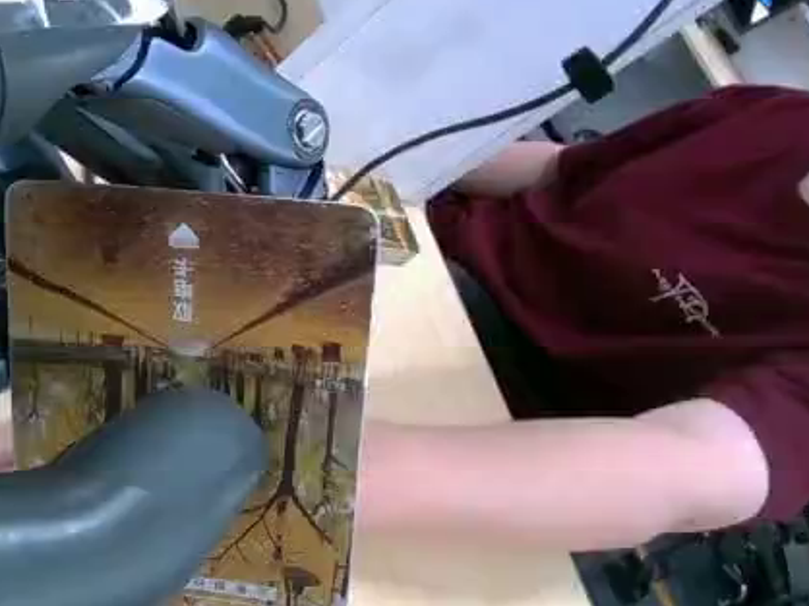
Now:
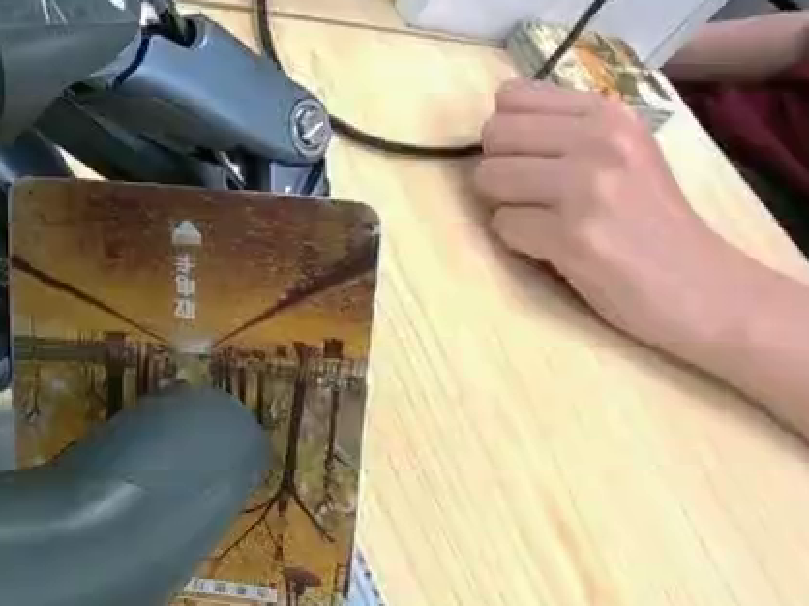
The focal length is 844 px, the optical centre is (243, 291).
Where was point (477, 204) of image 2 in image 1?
hidden
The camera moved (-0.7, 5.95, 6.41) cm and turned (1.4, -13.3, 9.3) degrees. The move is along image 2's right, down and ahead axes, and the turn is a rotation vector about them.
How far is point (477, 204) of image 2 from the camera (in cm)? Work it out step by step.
Same point in image 1: hidden, so can't triangulate
Depth by eye ≈ 43.6 cm
